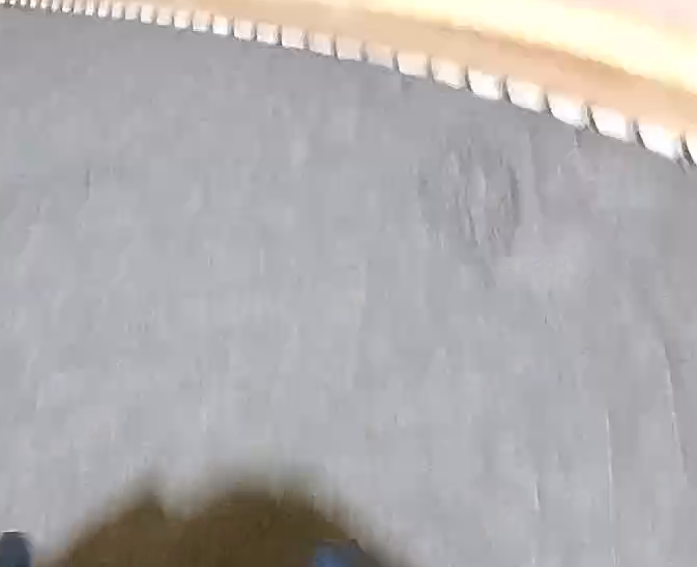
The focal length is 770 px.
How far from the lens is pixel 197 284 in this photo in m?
0.490

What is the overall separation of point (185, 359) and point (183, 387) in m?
0.022

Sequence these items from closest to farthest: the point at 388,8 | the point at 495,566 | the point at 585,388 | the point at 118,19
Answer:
the point at 495,566, the point at 585,388, the point at 388,8, the point at 118,19

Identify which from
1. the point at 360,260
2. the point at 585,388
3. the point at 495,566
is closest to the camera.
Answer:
the point at 495,566

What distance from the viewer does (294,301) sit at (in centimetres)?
46.4

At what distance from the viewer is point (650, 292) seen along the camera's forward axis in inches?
17.02

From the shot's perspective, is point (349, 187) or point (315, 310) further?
point (349, 187)

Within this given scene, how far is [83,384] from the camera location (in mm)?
430

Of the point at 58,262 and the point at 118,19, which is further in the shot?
the point at 118,19

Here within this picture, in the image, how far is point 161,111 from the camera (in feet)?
2.312

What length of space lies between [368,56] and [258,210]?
0.844 feet

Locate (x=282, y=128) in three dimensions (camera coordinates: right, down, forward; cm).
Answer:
(-5.2, -12.9, 64.0)

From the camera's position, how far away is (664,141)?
0.544m

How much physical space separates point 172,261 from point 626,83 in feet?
1.187

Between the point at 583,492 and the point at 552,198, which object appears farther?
the point at 552,198

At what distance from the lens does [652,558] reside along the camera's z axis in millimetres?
305

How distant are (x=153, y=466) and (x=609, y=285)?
276 mm

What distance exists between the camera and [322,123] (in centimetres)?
63.6

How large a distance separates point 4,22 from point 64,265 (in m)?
0.765

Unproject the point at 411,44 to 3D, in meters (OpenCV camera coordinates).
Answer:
(0.063, -0.216, 0.683)

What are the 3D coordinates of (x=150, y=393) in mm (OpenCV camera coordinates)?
(-109, 60, 417)

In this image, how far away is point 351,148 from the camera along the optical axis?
0.598 m

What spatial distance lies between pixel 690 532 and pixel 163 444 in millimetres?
264
